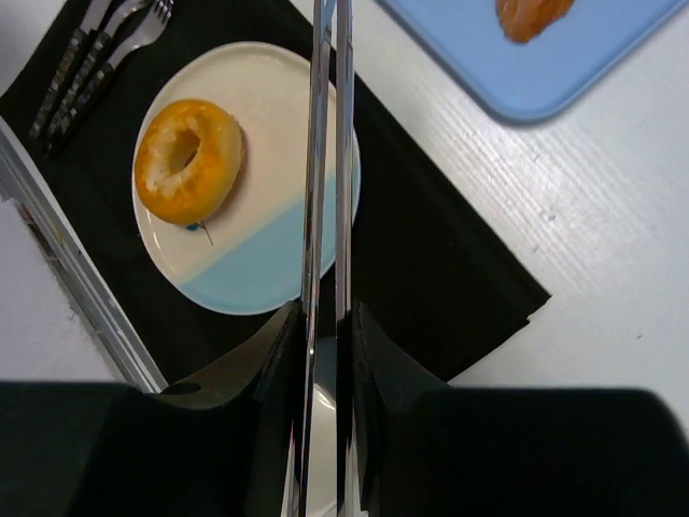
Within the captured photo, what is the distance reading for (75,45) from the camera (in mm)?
381

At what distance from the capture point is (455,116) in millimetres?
292

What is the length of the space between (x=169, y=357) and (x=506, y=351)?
0.282 metres

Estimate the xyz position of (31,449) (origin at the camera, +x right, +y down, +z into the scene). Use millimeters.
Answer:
(-23, 14, 31)

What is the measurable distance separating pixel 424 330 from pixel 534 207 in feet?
0.361

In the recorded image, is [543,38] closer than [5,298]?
Yes

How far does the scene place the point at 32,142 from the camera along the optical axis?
420 millimetres

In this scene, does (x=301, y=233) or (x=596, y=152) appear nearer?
(x=596, y=152)

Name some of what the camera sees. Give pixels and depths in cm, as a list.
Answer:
- plate (258, 259): 33.1 cm

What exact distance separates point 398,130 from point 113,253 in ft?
0.927

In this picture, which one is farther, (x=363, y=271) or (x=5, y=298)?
(x=5, y=298)

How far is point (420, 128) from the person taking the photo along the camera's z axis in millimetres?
300

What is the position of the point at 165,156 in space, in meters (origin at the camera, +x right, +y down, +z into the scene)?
(-0.137, -0.083, 0.320)

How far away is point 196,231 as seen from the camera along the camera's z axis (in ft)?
1.155

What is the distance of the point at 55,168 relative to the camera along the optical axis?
0.412m

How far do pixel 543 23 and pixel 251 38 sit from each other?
8.36 inches

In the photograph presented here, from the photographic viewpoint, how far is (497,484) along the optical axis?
0.030 meters

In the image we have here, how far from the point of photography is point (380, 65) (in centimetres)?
30.8
